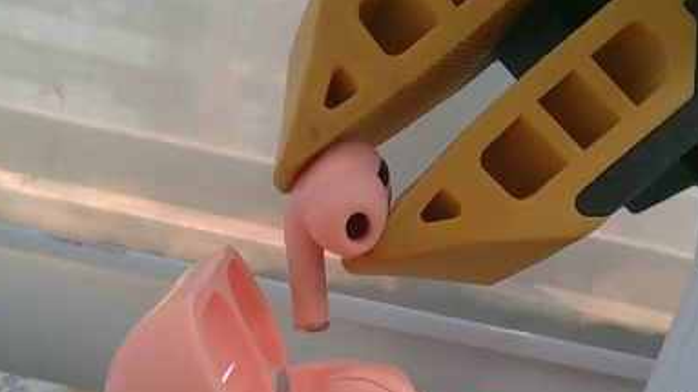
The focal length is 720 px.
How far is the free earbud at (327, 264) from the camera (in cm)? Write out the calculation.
Physical size ~ 3.0 cm
Edges: (315, 331), (350, 143)
Apparent size = sqrt((350 - 315)**2 + (331 - 143)**2) = 191 px
Distance from the camera = focal length * physical size / apparent size = 720 * 3.0 / 191 = 11.3 cm
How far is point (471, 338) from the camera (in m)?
0.793
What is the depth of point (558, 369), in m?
0.809
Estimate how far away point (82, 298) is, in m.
0.795
